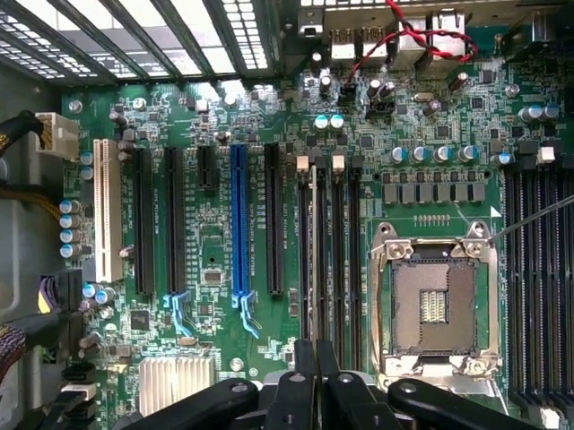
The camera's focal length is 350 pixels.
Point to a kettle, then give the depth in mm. I can't see the kettle here.
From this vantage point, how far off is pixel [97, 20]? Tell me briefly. 156 mm.
